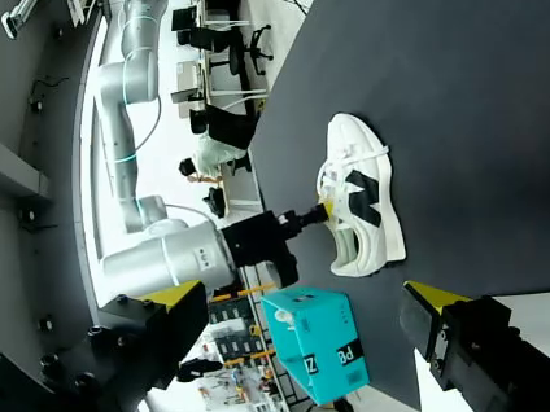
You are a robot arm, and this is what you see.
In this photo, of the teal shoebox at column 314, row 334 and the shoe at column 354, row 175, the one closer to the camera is the shoe.
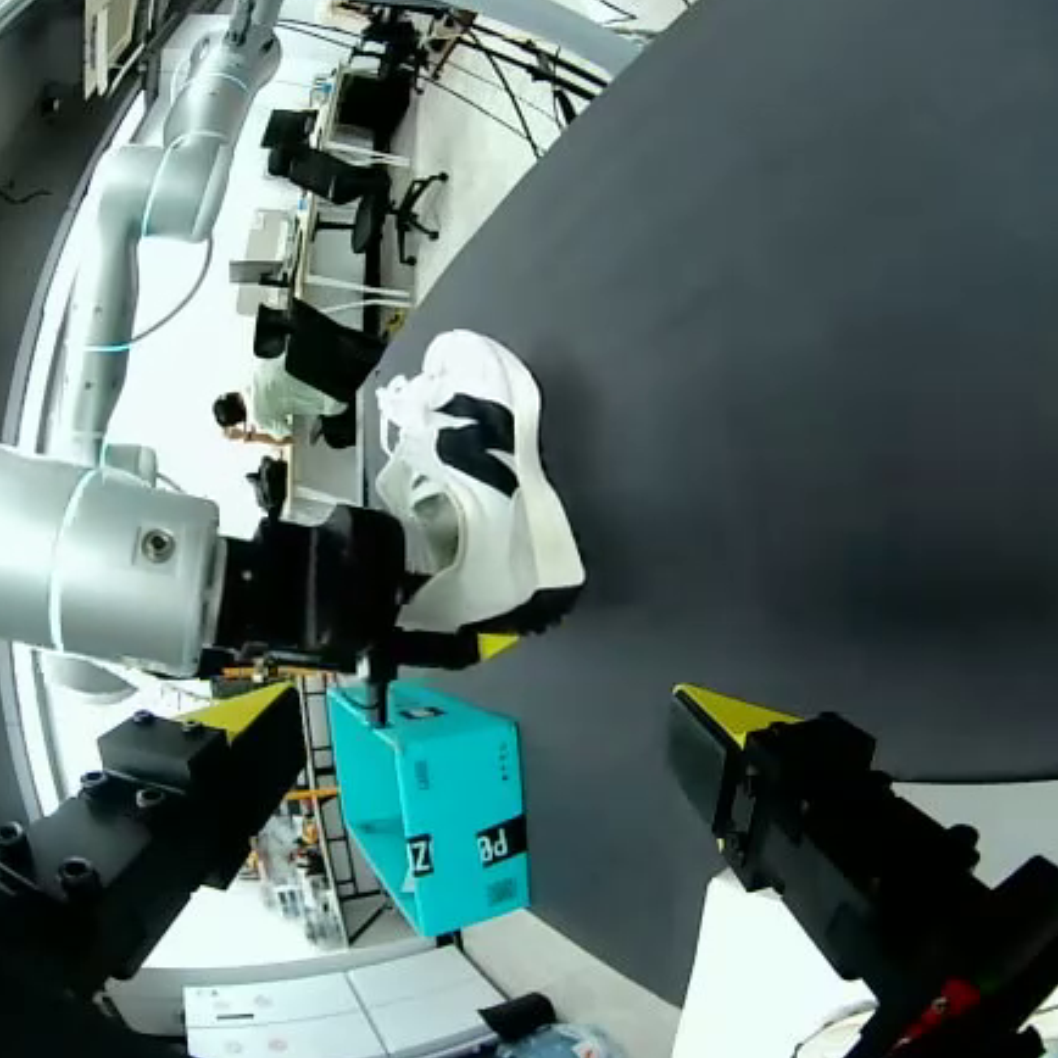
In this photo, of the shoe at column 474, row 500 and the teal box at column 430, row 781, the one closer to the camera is the shoe.
